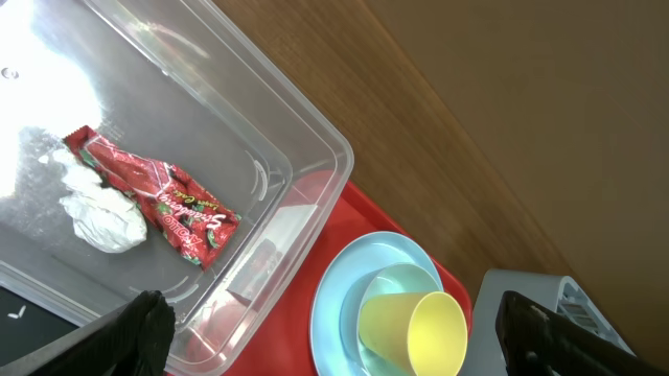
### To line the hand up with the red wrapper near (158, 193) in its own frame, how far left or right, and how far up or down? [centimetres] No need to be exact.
left 14 cm, down 5 cm

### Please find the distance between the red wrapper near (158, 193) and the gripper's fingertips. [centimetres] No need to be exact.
about 22 cm

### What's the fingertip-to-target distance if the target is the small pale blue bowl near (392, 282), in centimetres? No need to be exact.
about 29 cm

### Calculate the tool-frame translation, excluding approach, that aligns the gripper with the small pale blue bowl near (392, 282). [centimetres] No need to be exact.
right 6 cm, down 18 cm

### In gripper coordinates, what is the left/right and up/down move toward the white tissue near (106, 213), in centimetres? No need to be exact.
left 15 cm, down 4 cm

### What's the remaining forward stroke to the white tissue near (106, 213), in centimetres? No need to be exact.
about 12 cm

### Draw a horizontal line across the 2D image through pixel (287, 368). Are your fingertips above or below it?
above

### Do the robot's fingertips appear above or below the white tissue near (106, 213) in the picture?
below

